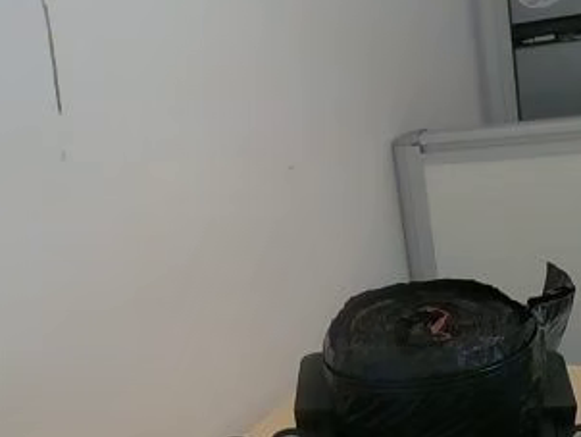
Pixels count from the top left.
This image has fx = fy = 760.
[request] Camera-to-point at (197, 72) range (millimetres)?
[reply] 515 mm.
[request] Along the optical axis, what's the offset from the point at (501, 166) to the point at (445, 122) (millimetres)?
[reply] 130 mm.
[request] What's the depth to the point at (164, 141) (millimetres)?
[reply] 493 mm.
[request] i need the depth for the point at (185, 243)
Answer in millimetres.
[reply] 513 mm.
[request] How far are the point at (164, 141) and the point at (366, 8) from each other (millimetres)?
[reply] 268 mm.
